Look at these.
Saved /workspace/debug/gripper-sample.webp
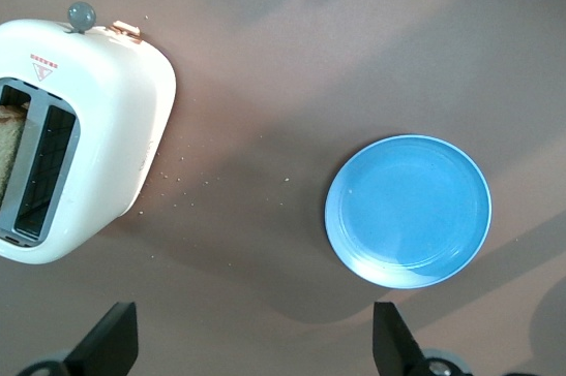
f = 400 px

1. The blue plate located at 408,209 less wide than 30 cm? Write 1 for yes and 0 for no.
1
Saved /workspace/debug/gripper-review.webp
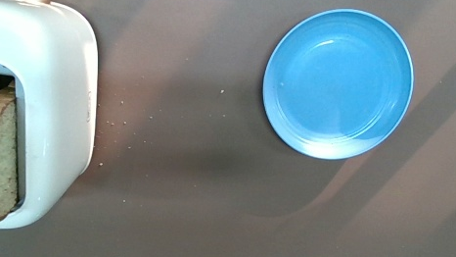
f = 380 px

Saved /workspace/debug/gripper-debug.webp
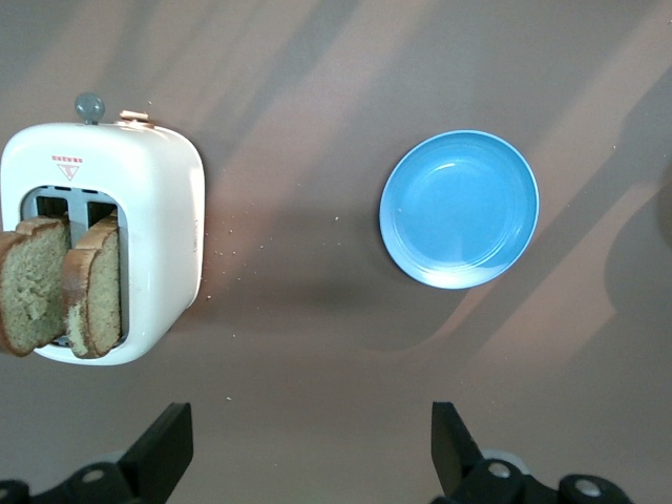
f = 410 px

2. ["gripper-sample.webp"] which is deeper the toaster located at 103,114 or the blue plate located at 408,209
The blue plate
